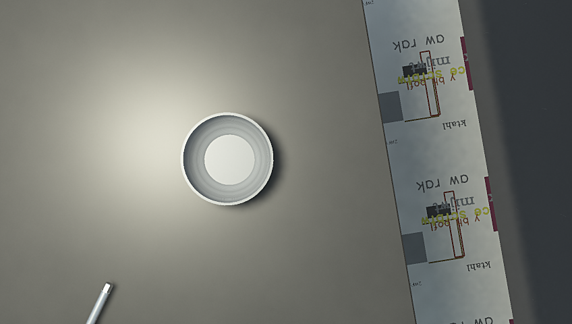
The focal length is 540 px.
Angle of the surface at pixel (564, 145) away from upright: 0 deg
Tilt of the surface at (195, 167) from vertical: 50 deg
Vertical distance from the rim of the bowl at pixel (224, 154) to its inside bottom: 27mm
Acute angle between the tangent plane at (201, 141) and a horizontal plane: 39 deg
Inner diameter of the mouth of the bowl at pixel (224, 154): 95mm
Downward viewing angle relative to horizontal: 88 deg
